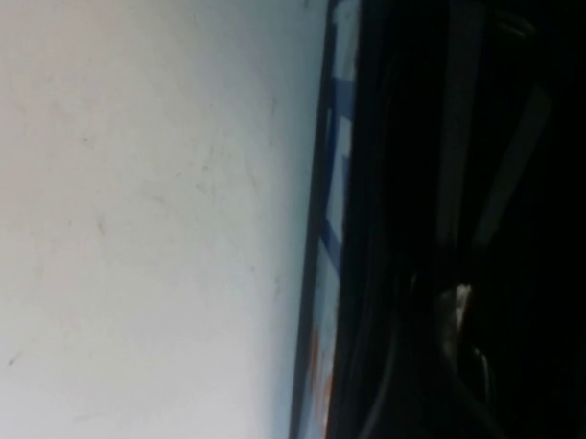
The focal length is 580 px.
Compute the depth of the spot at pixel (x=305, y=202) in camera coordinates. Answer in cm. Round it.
15 cm.

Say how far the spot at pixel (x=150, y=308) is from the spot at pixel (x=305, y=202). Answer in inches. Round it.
2 in.

